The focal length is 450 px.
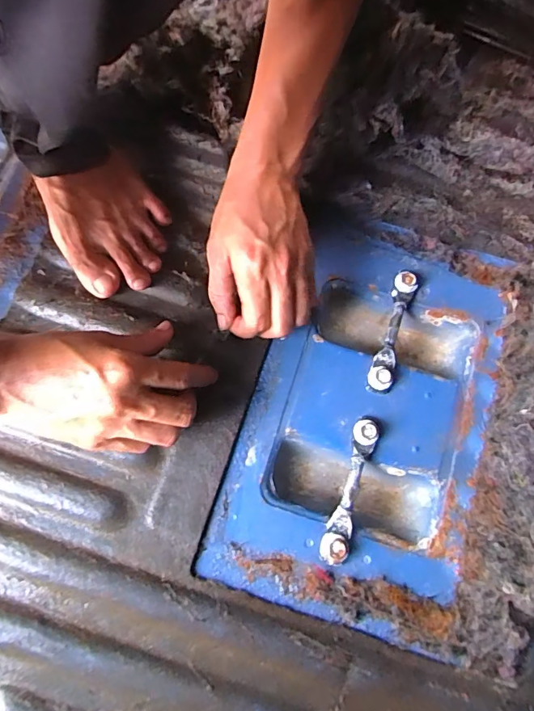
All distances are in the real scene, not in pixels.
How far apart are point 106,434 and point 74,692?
0.200 metres

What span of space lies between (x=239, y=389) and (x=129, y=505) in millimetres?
134

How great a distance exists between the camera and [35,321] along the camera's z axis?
1.368ft

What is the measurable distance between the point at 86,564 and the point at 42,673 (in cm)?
8.2

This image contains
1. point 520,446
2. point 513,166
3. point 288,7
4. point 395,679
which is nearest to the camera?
point 288,7

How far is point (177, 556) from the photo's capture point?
37.1cm

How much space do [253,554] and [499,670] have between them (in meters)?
0.209

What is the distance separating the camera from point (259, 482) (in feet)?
1.284

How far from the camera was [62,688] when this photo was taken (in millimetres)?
341

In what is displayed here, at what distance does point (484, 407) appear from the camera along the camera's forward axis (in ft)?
1.351

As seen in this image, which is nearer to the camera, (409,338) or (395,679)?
(395,679)

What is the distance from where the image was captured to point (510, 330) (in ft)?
1.381

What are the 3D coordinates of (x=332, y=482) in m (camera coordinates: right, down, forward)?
(0.061, 0.119, 0.420)

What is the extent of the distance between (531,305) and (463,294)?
5.9cm

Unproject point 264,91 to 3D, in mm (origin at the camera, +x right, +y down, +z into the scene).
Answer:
(-2, -198, 338)

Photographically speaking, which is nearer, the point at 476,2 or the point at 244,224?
the point at 244,224

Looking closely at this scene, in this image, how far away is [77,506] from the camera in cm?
37.2

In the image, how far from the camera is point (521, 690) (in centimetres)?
35.0

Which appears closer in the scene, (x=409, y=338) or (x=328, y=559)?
(x=328, y=559)

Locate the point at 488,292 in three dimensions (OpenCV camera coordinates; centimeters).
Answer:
(21.4, -6.1, 43.6)

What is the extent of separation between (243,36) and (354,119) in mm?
125

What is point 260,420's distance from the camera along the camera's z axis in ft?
1.324

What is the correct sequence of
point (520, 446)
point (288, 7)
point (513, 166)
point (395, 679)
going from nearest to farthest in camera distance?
point (288, 7), point (395, 679), point (520, 446), point (513, 166)
